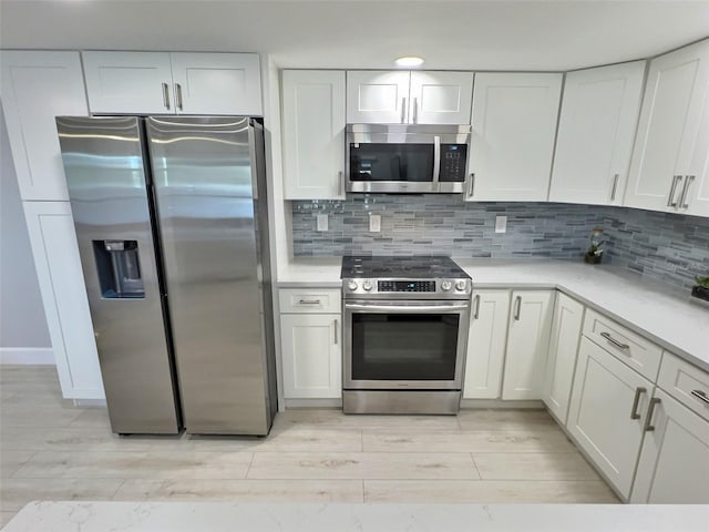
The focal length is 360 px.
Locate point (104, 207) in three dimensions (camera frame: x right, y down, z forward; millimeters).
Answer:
(-1279, -298, 1826)

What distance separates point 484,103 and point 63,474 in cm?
324

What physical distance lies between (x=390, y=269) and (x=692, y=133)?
1674 millimetres

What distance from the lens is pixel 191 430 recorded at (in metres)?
2.16

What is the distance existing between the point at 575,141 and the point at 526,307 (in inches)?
43.0

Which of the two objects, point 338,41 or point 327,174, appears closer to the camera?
point 338,41

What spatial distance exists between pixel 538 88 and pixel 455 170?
0.73 meters

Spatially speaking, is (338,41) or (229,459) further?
(229,459)

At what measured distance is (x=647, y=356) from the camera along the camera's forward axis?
5.00 ft

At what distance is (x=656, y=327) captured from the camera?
155 centimetres

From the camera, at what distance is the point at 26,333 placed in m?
2.94

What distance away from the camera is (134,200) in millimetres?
1809

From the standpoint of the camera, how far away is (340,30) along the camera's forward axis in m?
1.59

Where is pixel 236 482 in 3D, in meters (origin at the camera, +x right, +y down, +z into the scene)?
(-0.62, 1.14, 1.88)

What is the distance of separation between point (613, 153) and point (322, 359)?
217cm

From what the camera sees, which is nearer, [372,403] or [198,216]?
[198,216]

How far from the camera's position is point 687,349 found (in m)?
1.35

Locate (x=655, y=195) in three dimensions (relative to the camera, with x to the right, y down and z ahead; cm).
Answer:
(162, -38, 192)

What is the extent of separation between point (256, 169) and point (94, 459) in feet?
6.20

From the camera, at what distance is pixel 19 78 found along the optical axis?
1.92 metres

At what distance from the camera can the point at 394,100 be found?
87.9 inches
